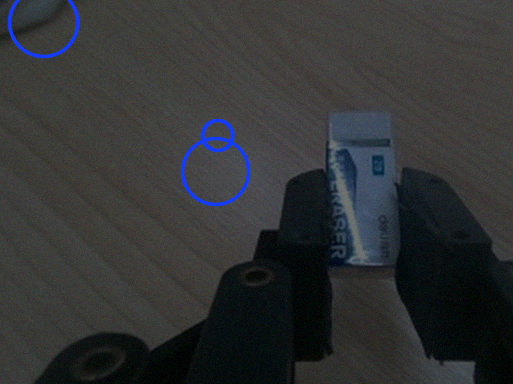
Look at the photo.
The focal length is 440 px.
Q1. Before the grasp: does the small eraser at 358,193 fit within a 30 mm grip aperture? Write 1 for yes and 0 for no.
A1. 1

